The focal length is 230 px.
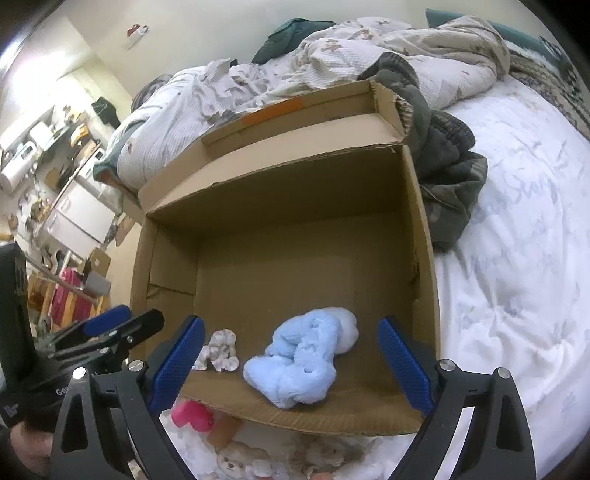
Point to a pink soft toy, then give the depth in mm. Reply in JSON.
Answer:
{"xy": [194, 414], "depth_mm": 193}

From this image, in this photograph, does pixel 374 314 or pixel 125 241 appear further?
pixel 125 241

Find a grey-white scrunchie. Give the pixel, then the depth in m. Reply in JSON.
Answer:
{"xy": [221, 349], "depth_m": 0.232}

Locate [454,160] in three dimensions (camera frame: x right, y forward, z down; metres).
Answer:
(0.171, 0.180, -0.102)

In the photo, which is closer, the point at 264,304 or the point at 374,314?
the point at 374,314

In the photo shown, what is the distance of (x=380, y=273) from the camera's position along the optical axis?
0.208 meters

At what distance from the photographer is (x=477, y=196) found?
0.570ft

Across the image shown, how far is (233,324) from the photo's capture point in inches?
10.04

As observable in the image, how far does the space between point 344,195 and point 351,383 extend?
0.172 m

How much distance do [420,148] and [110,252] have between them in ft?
8.484

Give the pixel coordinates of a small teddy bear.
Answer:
[236,462]

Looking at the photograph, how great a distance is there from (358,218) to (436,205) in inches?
3.32

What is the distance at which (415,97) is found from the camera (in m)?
0.165

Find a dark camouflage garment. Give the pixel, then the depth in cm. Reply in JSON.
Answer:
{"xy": [446, 177], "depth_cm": 18.1}

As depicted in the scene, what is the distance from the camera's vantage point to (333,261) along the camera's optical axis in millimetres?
231

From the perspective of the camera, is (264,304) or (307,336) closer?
(307,336)

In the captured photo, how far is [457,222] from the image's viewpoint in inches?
7.29

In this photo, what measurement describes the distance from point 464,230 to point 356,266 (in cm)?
13.8

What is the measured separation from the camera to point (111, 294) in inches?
53.97

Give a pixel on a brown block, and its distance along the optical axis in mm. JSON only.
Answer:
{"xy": [223, 432], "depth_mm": 191}

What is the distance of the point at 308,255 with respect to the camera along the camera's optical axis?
245 millimetres

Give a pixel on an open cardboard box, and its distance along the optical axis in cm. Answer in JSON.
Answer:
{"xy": [280, 192], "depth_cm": 19.6}

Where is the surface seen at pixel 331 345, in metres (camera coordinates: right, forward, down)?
(0.028, 0.153, 0.065)
